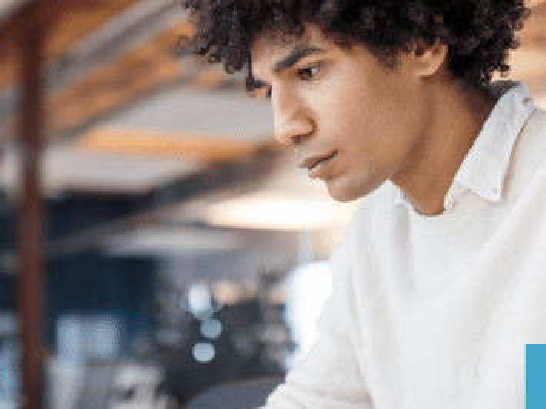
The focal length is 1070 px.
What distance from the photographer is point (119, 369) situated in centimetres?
599

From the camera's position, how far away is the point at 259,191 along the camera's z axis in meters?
6.85

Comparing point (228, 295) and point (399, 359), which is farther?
point (228, 295)

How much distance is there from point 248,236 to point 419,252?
206 inches

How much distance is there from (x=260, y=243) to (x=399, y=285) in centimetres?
509

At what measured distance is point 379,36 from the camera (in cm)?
144

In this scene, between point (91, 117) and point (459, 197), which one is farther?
point (91, 117)

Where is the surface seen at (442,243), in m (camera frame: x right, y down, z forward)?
(0.24, 0.06, 1.52)

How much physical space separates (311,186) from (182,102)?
1.09 m

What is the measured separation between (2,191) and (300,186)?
1.95m

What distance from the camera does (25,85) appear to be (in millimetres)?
6890

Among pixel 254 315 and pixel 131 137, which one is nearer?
pixel 254 315

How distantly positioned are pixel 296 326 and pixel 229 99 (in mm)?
1640

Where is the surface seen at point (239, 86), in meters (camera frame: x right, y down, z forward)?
(-0.20, -0.71, 6.45)

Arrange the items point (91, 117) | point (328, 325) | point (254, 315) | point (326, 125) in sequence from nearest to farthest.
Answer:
point (326, 125)
point (328, 325)
point (254, 315)
point (91, 117)

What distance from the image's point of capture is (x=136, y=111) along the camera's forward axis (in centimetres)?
699

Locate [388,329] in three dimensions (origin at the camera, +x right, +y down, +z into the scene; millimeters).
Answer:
(170, 185, 1597)

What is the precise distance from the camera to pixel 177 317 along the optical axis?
6453 mm

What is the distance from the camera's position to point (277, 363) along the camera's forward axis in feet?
18.1

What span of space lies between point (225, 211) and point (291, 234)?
2.04 ft

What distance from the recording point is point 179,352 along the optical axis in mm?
6015

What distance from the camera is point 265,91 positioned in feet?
4.96

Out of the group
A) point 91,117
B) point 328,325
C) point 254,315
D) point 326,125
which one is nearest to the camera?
point 326,125
